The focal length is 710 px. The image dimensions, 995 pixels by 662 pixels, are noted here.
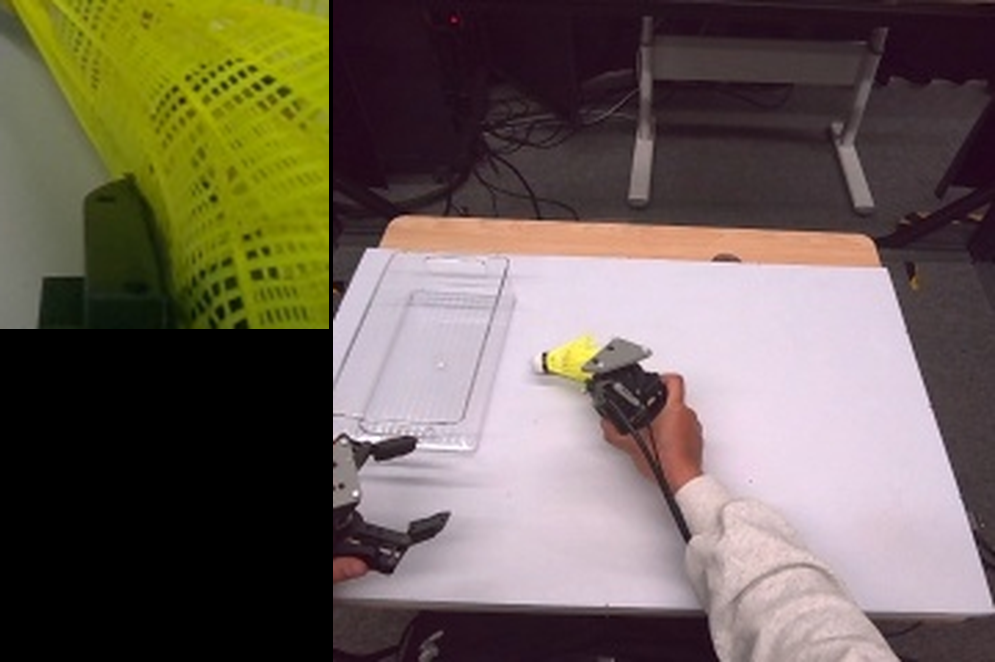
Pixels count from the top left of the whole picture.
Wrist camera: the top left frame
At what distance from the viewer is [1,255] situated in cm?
11.9

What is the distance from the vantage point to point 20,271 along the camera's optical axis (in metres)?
0.118

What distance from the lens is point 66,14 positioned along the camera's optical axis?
10.7 centimetres

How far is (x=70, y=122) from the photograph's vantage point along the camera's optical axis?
14.0cm

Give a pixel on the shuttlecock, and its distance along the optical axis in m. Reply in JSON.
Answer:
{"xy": [258, 115], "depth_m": 0.089}

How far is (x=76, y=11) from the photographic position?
106 mm

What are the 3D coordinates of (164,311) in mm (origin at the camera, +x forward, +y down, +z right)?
(77, 16, 0)

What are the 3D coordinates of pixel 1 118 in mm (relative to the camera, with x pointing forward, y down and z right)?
(136, -9, -32)

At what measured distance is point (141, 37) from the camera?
0.320 ft

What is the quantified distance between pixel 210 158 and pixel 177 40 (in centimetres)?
2.0

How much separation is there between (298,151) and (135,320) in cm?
2.8

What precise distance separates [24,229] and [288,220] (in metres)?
0.058

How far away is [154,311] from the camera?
0.076 metres

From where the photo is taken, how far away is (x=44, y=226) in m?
0.125
